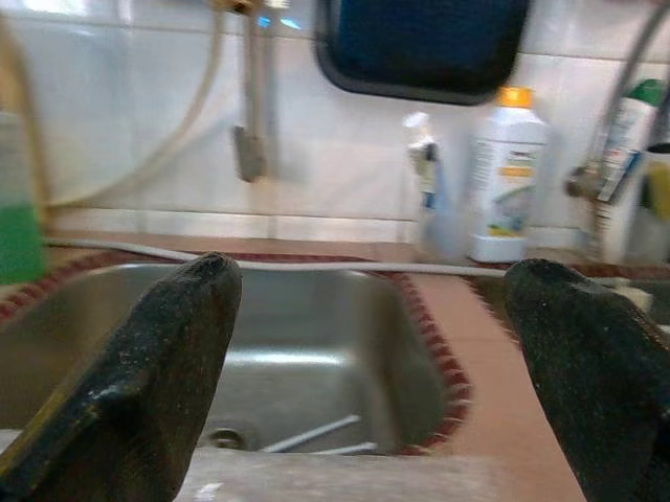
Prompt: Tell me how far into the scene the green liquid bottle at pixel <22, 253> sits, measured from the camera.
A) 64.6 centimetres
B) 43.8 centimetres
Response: B)

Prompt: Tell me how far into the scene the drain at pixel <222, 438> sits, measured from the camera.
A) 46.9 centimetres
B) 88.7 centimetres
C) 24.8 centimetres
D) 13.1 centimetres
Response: A)

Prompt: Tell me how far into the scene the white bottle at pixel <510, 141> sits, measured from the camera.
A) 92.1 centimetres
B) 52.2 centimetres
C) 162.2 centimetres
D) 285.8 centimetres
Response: B)

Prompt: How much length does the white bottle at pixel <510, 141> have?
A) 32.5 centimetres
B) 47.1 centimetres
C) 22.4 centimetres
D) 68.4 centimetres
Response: C)

